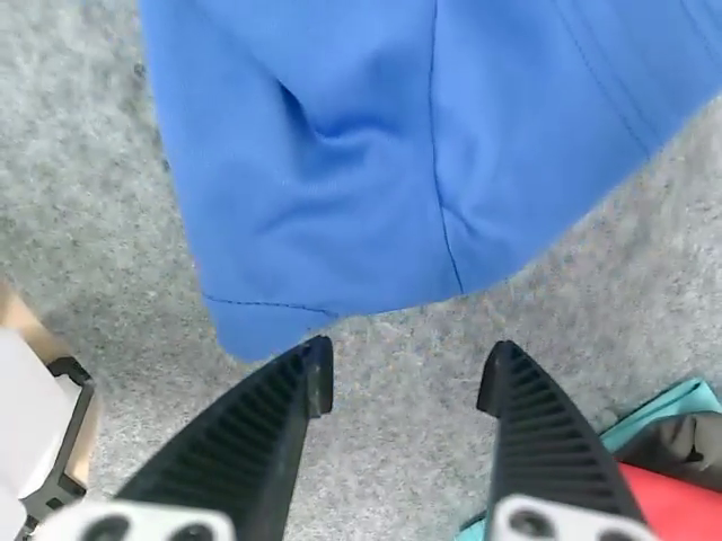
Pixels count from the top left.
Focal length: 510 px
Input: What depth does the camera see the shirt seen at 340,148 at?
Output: 17.6 cm
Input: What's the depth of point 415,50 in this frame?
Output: 15.9 cm
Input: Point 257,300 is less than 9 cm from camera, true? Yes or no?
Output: No
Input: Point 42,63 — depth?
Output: 16.8 cm
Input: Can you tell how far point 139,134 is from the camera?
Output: 17.9 cm
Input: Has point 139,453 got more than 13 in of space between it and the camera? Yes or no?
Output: No
